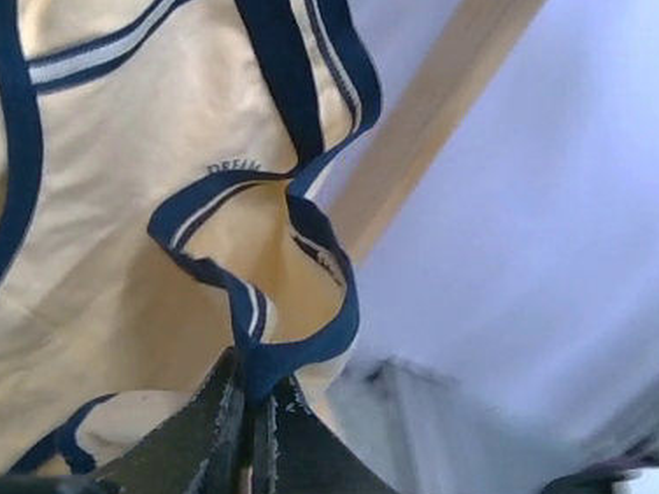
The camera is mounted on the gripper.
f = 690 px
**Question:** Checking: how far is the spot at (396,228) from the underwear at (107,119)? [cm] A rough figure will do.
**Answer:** roughly 48 cm

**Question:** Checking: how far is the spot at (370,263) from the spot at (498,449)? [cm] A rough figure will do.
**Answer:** roughly 24 cm

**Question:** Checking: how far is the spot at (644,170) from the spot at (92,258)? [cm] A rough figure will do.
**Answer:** roughly 57 cm

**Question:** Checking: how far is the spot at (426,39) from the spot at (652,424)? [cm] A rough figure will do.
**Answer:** roughly 50 cm

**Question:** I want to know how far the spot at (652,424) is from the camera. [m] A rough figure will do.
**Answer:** Depth: 0.77 m.

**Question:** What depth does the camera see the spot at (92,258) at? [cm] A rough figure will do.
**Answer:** Roughly 20 cm from the viewpoint.

